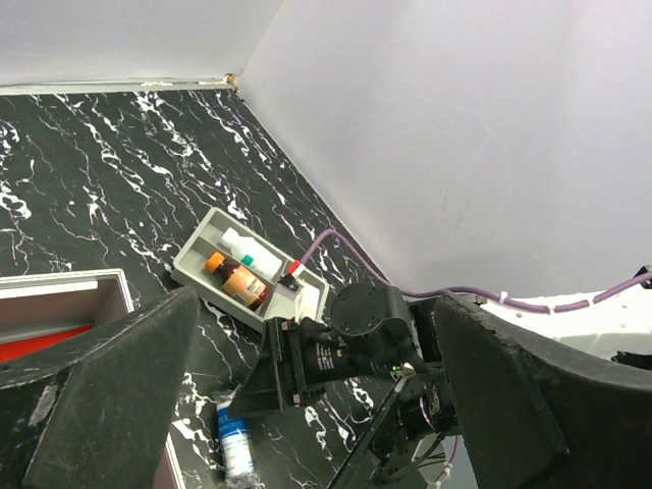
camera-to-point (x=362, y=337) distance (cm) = 36.4
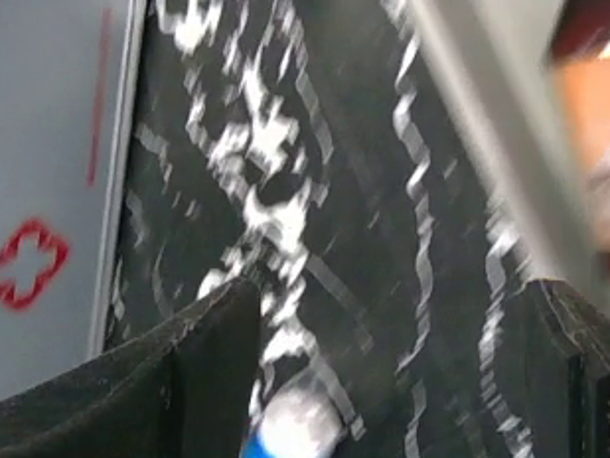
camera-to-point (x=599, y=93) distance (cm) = 17.7
